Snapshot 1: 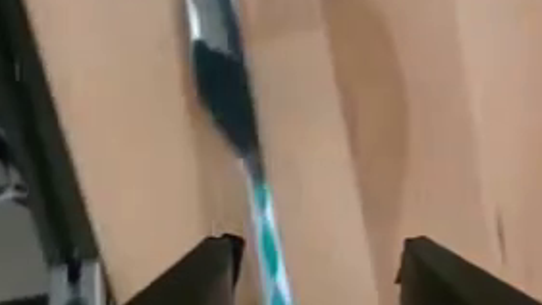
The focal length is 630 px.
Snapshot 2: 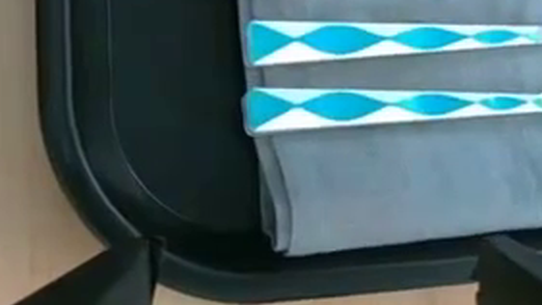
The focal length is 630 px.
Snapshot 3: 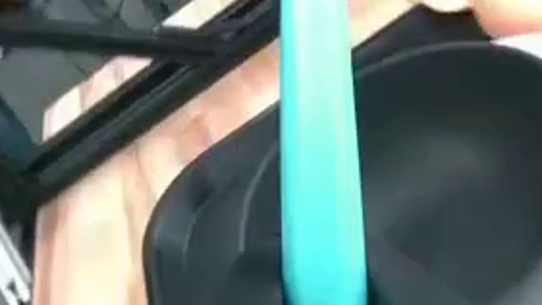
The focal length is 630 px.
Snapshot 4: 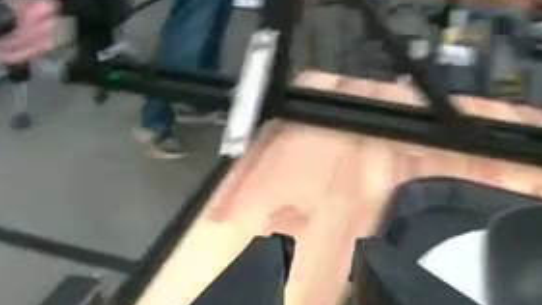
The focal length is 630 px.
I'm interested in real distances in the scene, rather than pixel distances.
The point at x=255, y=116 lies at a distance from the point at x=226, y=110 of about 3.0 inches.
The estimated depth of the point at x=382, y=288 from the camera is 3.4 inches.
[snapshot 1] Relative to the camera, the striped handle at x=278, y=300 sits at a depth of 9.3 inches.
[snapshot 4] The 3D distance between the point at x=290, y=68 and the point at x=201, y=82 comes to 4.9 inches.
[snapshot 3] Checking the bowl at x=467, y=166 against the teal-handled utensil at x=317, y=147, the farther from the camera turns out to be the bowl.
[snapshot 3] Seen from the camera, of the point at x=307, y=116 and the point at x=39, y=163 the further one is the point at x=39, y=163.
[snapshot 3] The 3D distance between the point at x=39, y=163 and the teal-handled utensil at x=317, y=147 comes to 22.1 inches.
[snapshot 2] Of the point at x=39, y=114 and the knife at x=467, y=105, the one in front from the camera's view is the point at x=39, y=114.
